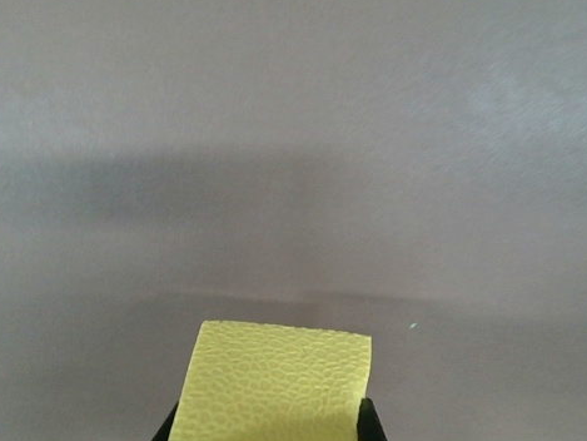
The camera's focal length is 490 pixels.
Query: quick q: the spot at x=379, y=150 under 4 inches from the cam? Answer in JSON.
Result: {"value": false}
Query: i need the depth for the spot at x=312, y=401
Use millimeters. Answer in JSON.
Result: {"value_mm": 134}
